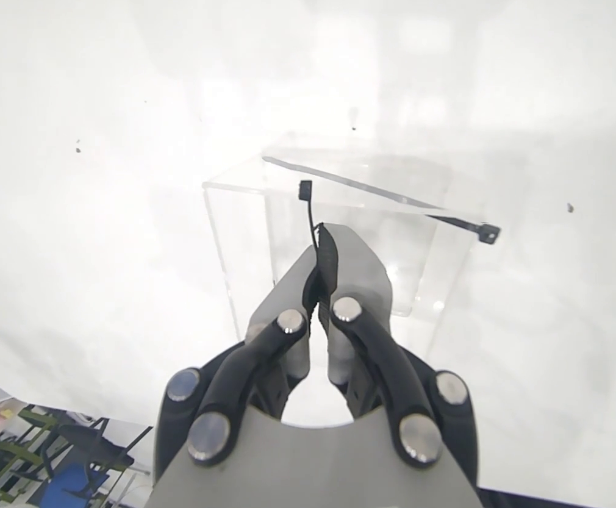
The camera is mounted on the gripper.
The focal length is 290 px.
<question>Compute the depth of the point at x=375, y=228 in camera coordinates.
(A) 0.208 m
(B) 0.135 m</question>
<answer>(B) 0.135 m</answer>
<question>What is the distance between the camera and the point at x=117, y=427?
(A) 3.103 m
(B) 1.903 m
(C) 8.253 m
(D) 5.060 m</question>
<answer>(A) 3.103 m</answer>
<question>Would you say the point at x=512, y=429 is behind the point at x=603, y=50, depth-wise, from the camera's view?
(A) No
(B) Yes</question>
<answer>(B) Yes</answer>
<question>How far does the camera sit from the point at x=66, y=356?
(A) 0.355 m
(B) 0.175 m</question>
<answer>(A) 0.355 m</answer>
